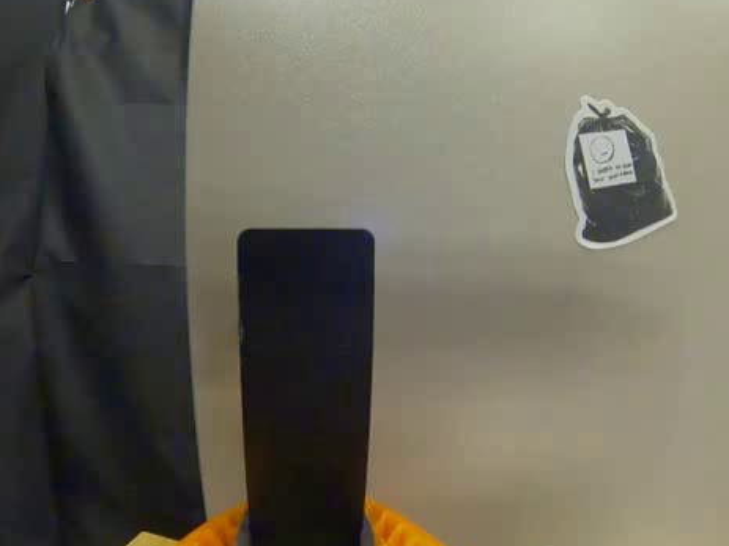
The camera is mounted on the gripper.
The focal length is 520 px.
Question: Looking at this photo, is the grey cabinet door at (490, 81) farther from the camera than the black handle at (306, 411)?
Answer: yes

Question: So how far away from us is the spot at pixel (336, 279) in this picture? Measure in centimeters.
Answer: The depth is 12.8 cm.

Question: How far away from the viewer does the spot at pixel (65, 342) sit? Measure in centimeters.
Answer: I'd say 86.8 cm.

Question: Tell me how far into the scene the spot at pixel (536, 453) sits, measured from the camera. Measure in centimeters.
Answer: Its depth is about 17.8 cm.

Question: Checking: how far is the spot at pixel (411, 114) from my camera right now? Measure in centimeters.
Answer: It's 17.3 cm away.

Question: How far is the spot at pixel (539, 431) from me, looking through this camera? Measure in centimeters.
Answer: It's roughly 17.7 cm from the lens.

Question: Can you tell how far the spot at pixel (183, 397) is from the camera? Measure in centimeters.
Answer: Roughly 85.2 cm.

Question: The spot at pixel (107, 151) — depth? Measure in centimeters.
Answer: Around 91.5 cm.

